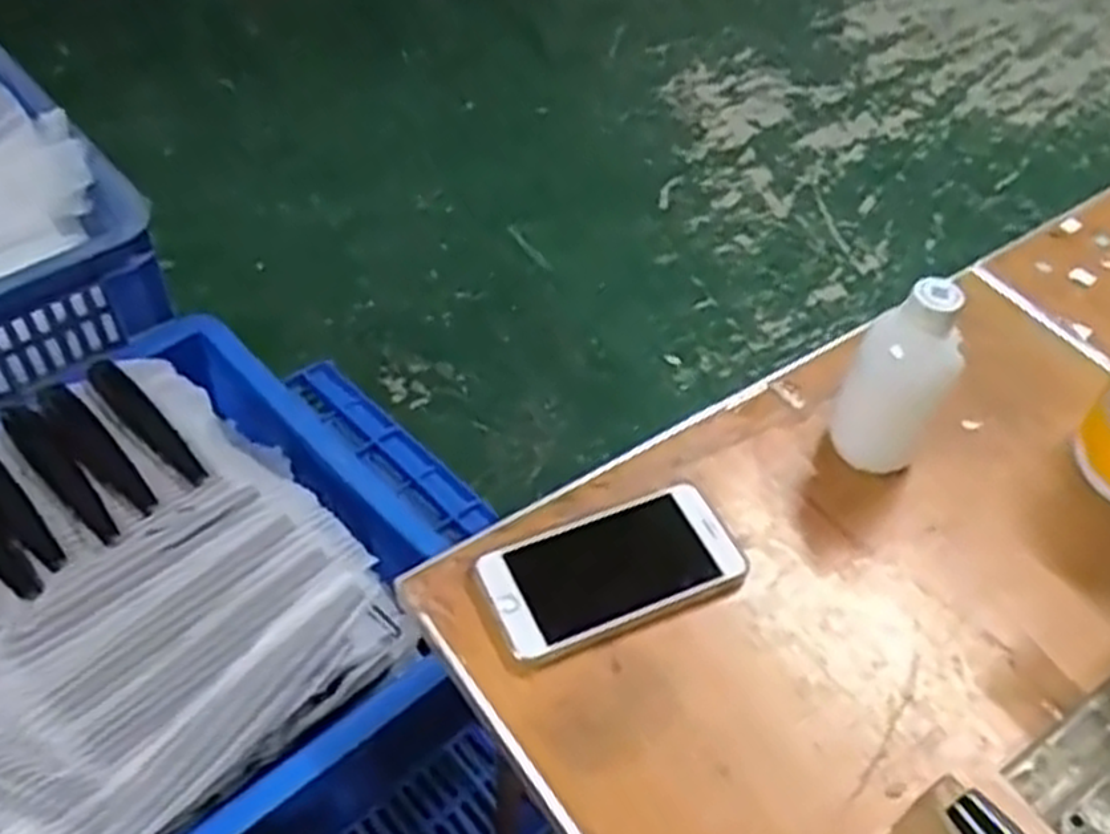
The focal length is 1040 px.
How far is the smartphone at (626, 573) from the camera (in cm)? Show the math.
Edges: (497, 618), (723, 525)
Real size across the view: about 15.1 cm
Apparent size = sqrt((723 - 497)^2 + (618 - 525)^2) = 244 px
Depth = focal length * real size / apparent size = 1040 * 15.1 / 244 = 64.4 cm
